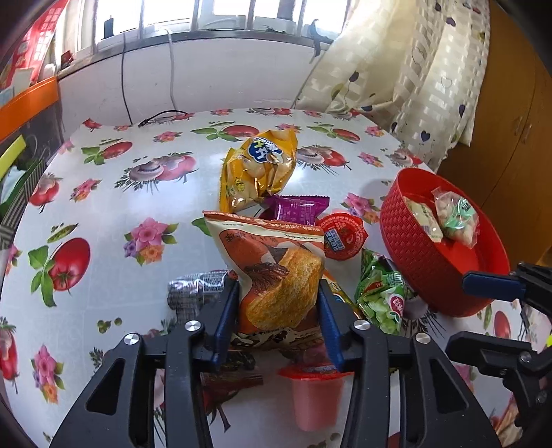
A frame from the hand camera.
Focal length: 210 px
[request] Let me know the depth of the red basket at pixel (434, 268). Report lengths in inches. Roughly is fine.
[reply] 6 inches
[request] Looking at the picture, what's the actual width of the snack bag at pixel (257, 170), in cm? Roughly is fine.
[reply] 9 centimeters
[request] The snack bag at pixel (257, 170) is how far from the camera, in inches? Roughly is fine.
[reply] 8 inches
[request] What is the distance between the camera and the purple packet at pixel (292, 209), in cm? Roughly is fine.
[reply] 18 centimeters
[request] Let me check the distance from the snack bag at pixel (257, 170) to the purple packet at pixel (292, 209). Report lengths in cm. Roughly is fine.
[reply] 5 centimeters
